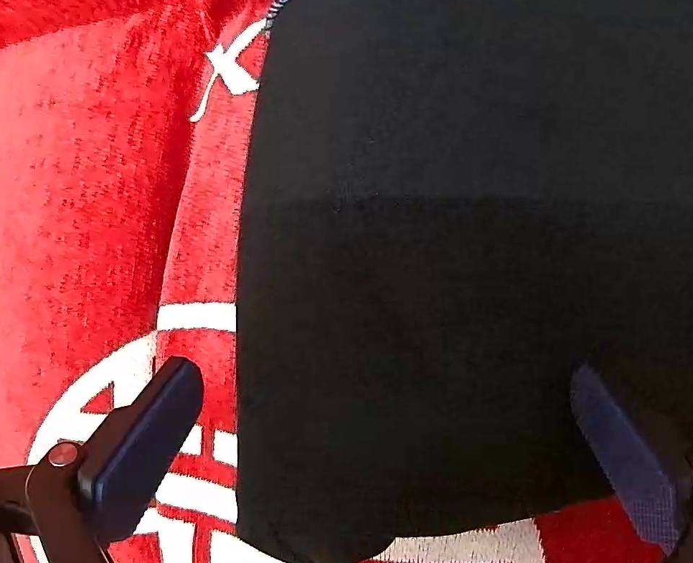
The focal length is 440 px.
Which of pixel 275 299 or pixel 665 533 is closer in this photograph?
pixel 665 533

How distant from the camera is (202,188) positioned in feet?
0.71

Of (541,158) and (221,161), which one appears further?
(221,161)

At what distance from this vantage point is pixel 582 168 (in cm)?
12.4

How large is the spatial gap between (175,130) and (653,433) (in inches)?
9.85

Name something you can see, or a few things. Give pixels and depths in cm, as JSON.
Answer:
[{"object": "black pants", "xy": [560, 246], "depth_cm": 12.2}]

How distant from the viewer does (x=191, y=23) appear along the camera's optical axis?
0.23 m

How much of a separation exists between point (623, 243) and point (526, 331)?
0.04 meters

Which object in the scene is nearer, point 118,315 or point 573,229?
point 573,229

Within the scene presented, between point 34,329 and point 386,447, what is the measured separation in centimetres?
20.8

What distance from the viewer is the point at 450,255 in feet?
0.42

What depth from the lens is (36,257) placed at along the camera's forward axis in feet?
0.69

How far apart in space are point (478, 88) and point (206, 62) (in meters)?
0.17

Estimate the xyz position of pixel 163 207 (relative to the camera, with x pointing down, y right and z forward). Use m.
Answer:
(-0.037, -0.098, 0.219)

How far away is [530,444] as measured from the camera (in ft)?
0.38

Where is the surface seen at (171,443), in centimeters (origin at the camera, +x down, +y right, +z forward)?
(4.0, -4.3, 9.7)

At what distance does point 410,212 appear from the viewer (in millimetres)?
131

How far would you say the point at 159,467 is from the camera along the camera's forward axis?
9.0cm
